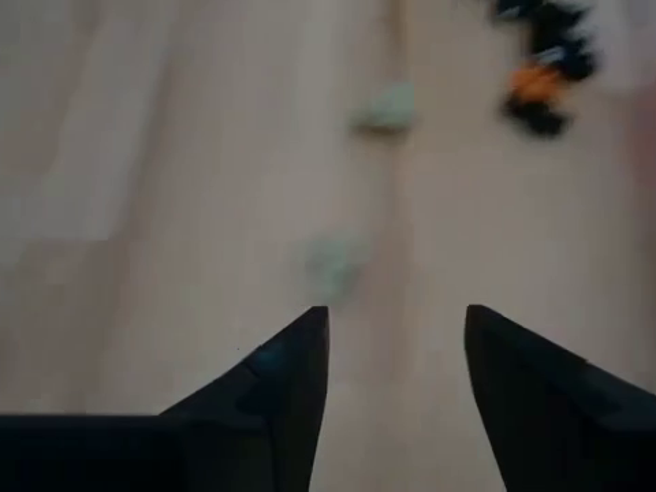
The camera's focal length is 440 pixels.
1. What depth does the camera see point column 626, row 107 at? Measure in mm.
Roughly 233 mm.
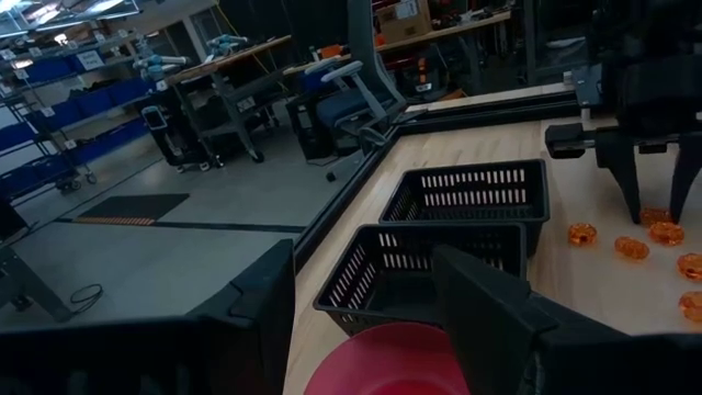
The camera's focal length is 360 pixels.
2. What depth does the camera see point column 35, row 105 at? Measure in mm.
Roughly 4249 mm.
